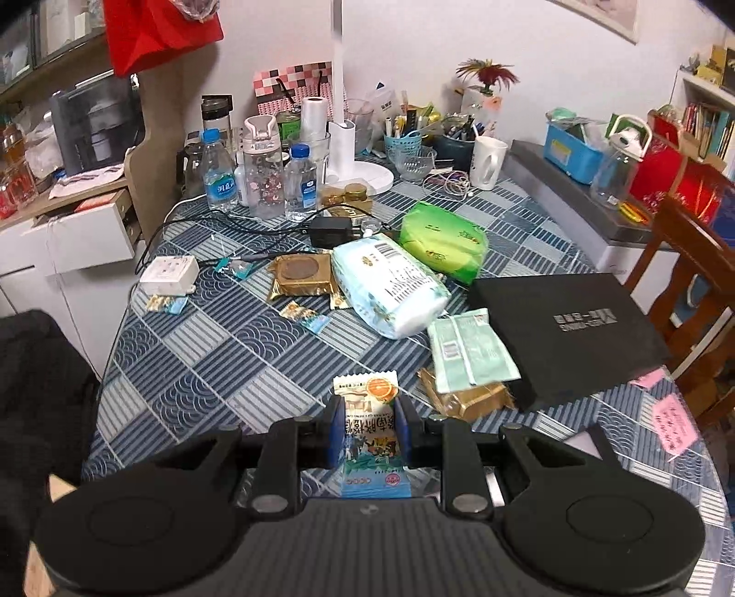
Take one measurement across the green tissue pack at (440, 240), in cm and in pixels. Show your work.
True size ≈ 13.2 cm
Edge pixels: (402, 222), (483, 260)
Size in pixels = √((483 - 402)² + (260 - 222)²) = 89 px
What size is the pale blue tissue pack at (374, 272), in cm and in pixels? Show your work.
True size ≈ 15.9 cm
Edge pixels: (345, 243), (427, 325)
Size in pixels = √((427 - 345)² + (325 - 243)²) = 116 px
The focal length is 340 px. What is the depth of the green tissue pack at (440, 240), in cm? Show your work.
Distance from the camera = focal length · true size / size in pixels = 340 · 13.2 / 89 = 50.4 cm
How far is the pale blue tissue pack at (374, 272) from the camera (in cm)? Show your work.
Distance from the camera = focal length · true size / size in pixels = 340 · 15.9 / 116 = 46.6 cm
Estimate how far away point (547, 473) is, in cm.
6.1
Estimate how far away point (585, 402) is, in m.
0.379
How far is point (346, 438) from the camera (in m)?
0.149
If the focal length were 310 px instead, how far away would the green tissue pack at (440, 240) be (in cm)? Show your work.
Distance from the camera = focal length · true size / size in pixels = 310 · 13.2 / 89 = 46.0 cm
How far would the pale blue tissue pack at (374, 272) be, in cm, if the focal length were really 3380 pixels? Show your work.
Distance from the camera = focal length · true size / size in pixels = 3380 · 15.9 / 116 = 463.3 cm
